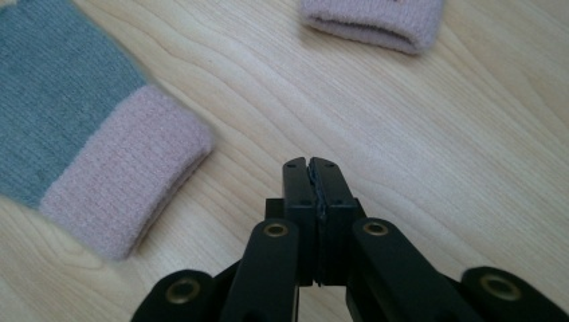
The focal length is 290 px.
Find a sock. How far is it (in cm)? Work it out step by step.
Pixel: (389, 23)
Endpoints: (314, 26), (438, 26)
Apparent size = 438 - 314 = 124 px
Real size ≈ 7.4 cm
Depth = focal length * real size / apparent size = 290 * 7.4 / 124 = 17.3 cm
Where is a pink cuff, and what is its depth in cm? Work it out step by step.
Pixel: (105, 199)
Endpoints: (77, 236), (178, 106)
Apparent size = sqrt((178 - 77)^2 + (236 - 106)^2) = 165 px
Real size ≈ 8.7 cm
Depth = focal length * real size / apparent size = 290 * 8.7 / 165 = 15.3 cm
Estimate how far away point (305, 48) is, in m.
0.18
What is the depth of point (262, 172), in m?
0.16
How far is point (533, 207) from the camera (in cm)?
15.7
